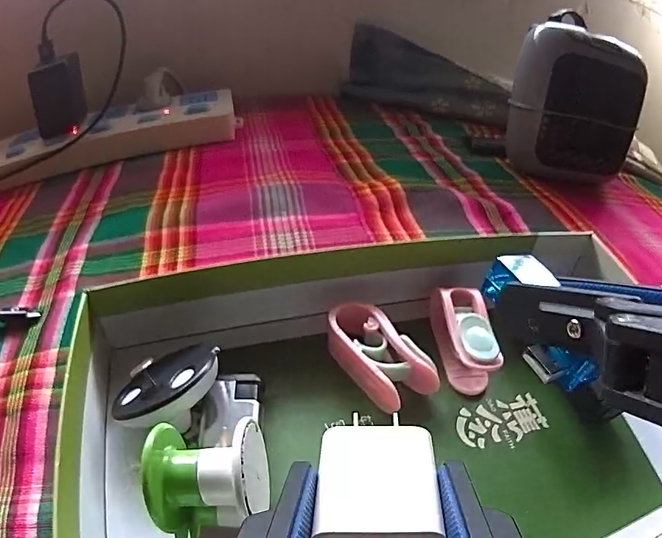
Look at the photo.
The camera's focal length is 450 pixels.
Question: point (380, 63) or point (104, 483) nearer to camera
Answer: Point (104, 483).

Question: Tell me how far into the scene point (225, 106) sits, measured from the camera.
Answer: 36.2 cm.

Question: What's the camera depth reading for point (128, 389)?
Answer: 15.1 cm.

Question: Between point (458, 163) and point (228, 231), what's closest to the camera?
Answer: Point (228, 231).

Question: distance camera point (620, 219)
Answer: 31.3 cm.

